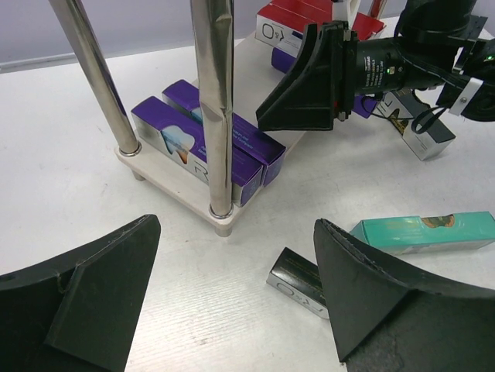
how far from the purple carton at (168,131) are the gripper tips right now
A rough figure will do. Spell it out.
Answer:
Twenty-six centimetres.
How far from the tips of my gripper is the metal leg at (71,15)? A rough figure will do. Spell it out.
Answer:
Twenty-three centimetres.
